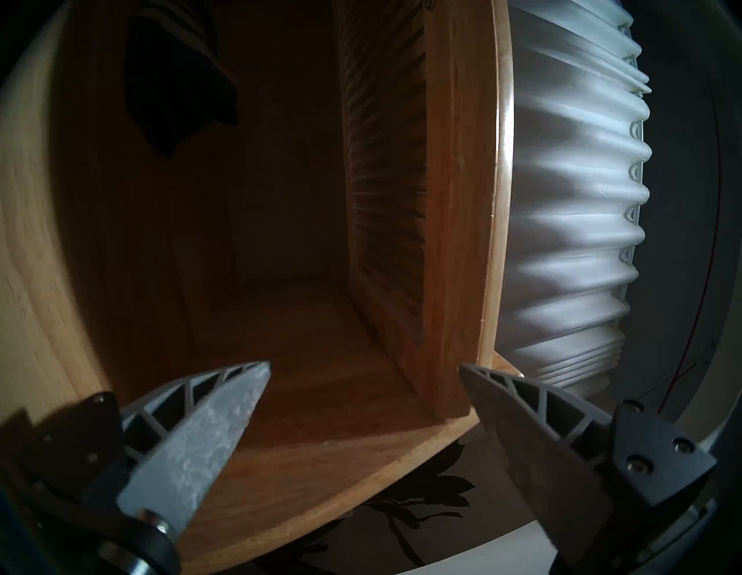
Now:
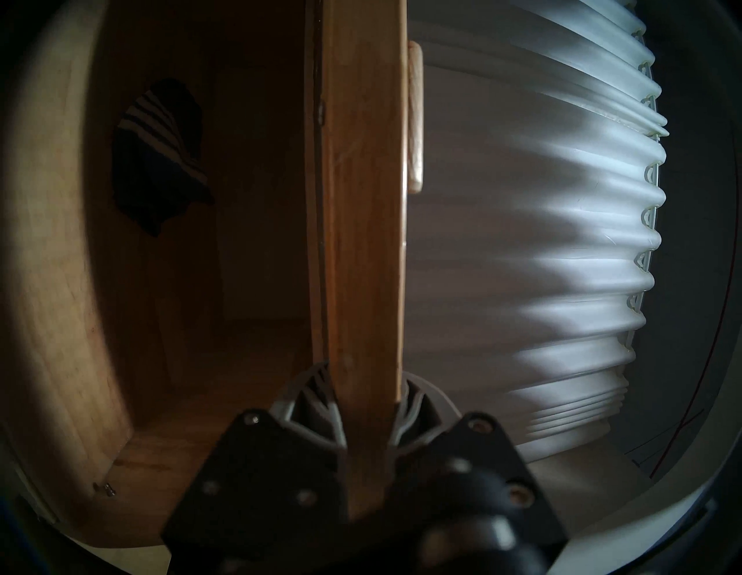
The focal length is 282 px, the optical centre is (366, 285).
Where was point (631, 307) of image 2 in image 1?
[623, 261]
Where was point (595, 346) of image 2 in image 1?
[592, 301]
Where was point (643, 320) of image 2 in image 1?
[635, 273]
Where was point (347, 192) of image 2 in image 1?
moved
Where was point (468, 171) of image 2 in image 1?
hidden
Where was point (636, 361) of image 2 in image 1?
[630, 314]
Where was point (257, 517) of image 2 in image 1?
on the gripper
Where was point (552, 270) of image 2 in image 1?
[550, 226]
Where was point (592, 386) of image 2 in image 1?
[592, 340]
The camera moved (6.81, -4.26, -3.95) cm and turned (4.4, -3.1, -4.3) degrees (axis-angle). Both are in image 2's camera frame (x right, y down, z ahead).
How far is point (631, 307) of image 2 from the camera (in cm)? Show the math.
In image 1: (623, 261)
Lens distortion: too large to triangulate
Depth ≈ 135.9 cm
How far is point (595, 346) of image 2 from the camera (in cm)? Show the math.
In image 1: (592, 301)
Lens distortion: too large to triangulate
Depth ≈ 133.9 cm
